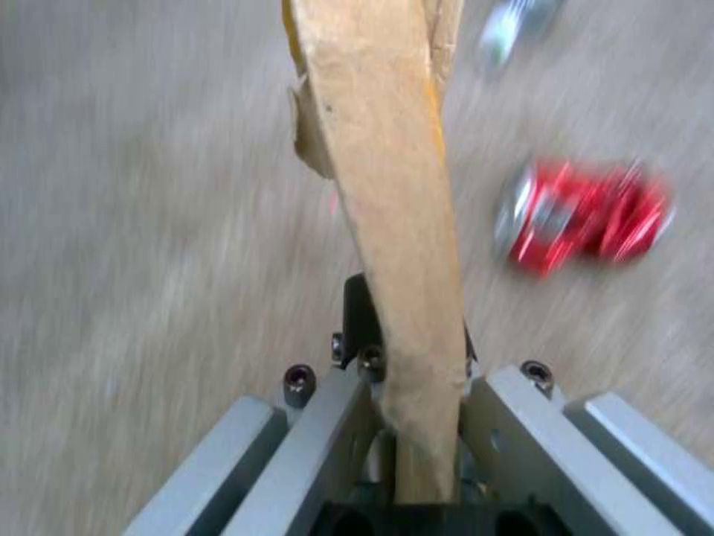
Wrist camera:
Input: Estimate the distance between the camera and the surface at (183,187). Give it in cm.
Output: 29.3
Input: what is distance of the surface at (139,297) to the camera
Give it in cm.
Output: 25.2
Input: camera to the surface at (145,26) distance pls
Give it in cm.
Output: 36.4
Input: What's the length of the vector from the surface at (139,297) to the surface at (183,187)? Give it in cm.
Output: 7.7
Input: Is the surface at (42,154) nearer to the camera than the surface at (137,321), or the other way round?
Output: surface at (137,321)
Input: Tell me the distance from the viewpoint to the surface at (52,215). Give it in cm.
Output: 27.5
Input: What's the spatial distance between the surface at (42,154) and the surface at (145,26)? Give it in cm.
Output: 14.0
